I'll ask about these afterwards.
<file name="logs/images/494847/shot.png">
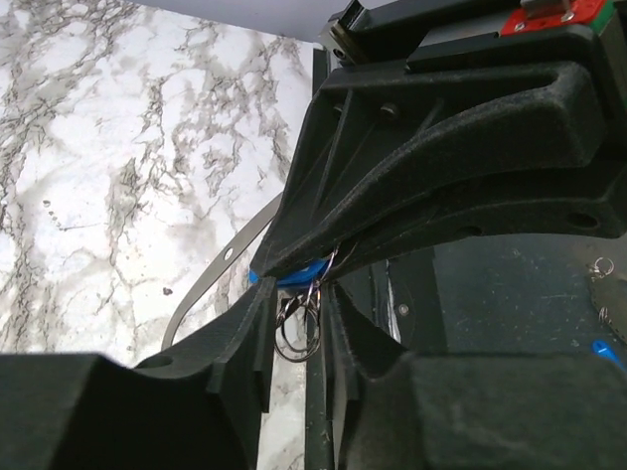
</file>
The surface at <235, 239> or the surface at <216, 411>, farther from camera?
The surface at <235, 239> is the more distant one.
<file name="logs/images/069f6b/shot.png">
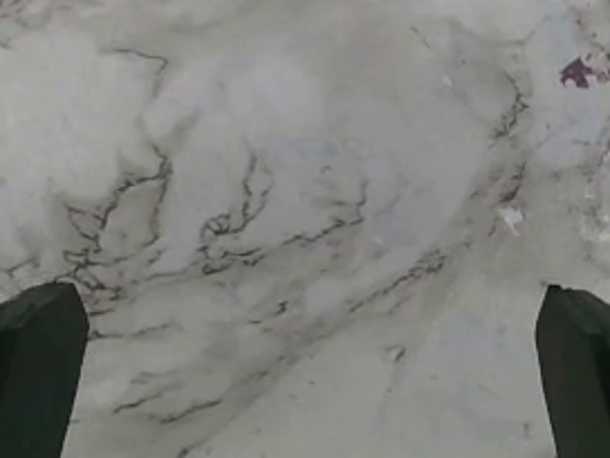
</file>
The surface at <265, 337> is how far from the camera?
Close to 25.3 cm.
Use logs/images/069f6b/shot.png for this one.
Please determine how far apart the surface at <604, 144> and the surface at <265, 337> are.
Roughly 11.5 cm in a straight line.
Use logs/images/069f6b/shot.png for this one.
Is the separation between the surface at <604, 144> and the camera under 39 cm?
yes
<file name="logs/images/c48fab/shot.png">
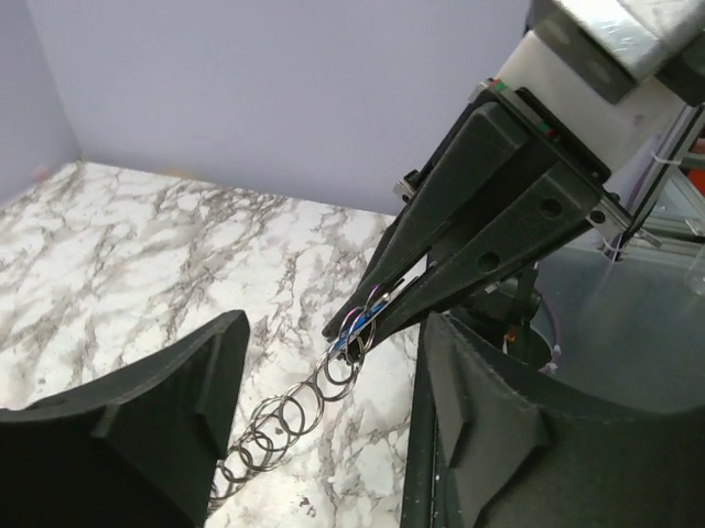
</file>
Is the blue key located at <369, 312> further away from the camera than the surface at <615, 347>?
no
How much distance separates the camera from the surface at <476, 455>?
Depth: 9.3 cm.
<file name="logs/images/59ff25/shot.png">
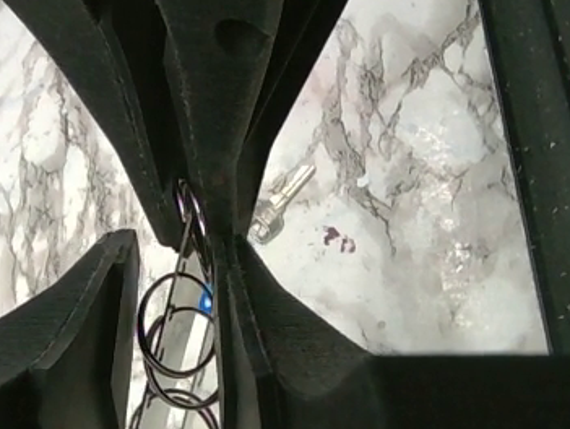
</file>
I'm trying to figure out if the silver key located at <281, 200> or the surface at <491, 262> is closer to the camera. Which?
It's the surface at <491, 262>.
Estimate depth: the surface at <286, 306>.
About 10.0 cm.
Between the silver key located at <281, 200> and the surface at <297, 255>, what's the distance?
About 3.5 cm.
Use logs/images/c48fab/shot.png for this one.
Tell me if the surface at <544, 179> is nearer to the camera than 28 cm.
yes
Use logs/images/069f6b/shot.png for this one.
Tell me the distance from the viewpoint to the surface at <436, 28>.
About 24.7 cm from the camera.
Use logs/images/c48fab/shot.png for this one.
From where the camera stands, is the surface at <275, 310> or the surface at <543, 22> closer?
The surface at <543, 22> is nearer the lens.
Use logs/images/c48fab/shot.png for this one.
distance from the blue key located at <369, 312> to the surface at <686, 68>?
13.6 cm or so.
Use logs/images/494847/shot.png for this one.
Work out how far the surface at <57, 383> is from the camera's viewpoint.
Around 3.3 cm.
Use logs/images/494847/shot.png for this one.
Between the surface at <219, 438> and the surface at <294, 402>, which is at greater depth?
Probably the surface at <294, 402>.
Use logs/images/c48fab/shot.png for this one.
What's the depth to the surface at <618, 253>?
Its depth is about 75.0 cm.
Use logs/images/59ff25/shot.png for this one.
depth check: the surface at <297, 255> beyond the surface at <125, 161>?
yes
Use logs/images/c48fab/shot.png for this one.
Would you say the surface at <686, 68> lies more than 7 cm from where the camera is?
yes
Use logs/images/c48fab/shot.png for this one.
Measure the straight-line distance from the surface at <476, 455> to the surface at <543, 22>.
Just about 13.9 cm.
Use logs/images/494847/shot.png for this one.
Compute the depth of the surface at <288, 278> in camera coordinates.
Somewhere near 15.0 cm.
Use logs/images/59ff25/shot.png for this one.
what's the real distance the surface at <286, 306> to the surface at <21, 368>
Straight line: 4.2 cm.
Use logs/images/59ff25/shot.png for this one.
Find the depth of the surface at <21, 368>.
I'd say 7.1 cm.
